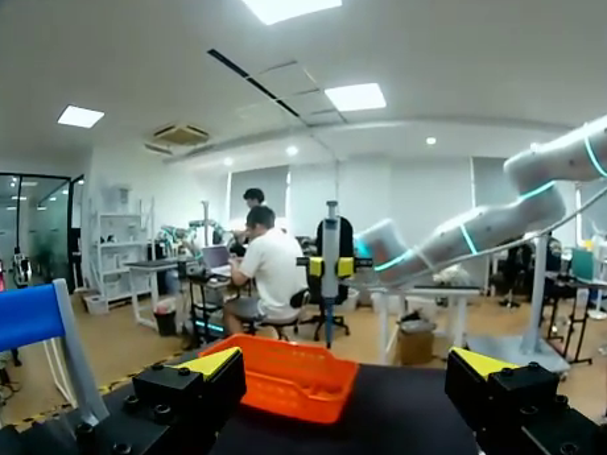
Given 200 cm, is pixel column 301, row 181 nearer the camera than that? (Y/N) N
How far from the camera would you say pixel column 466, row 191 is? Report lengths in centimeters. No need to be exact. About 454 cm
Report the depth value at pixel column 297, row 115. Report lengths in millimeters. About 3533 mm
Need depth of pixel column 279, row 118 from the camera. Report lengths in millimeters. About 3636 mm
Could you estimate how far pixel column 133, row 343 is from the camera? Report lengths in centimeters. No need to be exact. About 234 cm
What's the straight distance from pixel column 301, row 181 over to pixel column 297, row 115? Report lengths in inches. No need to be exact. About 92 in
